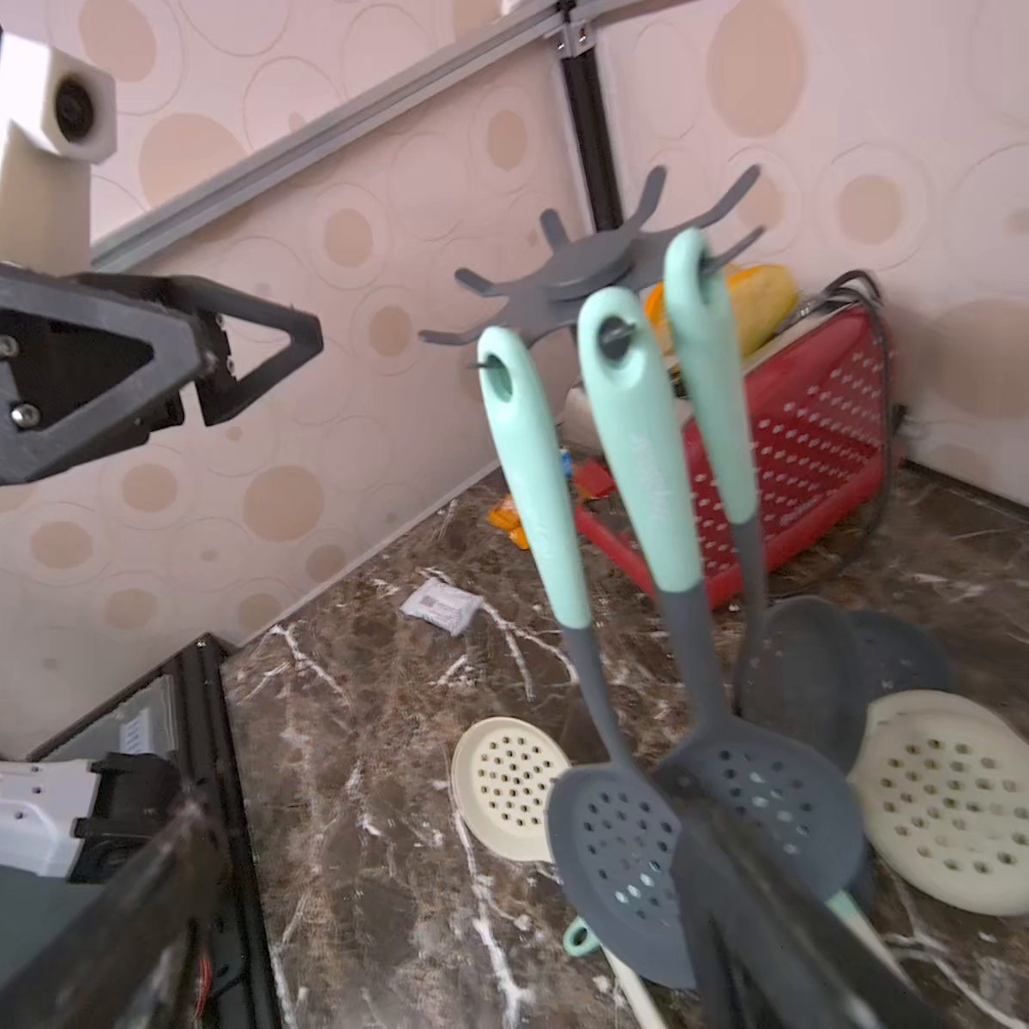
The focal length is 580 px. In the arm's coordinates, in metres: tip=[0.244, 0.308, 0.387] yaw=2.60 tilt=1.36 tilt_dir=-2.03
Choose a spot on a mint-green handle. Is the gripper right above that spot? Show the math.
Mint-green handle: pixel (656, 512)
Spot straight below the gripper: below the image
Offset right in the image ≈ 0.054 m
Offset up in the image ≈ 0.095 m
Image right, in the arm's axes = (cos(yaw), sin(yaw)) = (cos(2.60), sin(2.60)) = (-0.857, 0.516)
Image up, in the arm's axes = (-sin(yaw), cos(yaw)) = (-0.516, -0.857)
Move = offset right × image right + offset up × image up = 0.054 × (-0.857, 0.516) + 0.095 × (-0.516, -0.857) = (-0.095, -0.054) m
Target = tip + move = (0.244, 0.308) + (-0.095, -0.054) = (0.149, 0.254) m
Distance to move = √((-0.095)² + (-0.054)²) = 0.109 m
Lined up (within 0.02 m)? 0.109 ≥ 0.02, so no
